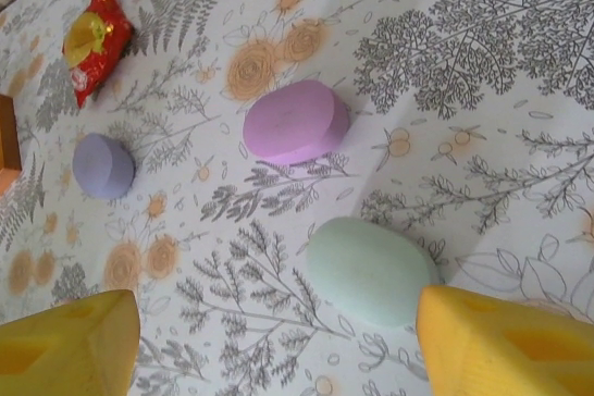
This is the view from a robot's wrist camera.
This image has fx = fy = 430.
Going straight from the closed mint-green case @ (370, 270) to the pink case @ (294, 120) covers 8.7 centimetres.
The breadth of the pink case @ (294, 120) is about 6.1 centimetres.
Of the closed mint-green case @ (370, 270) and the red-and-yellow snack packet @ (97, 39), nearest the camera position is the closed mint-green case.
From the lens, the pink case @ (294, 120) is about 22.7 centimetres away.
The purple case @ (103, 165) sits 31.5 centimetres from the camera.
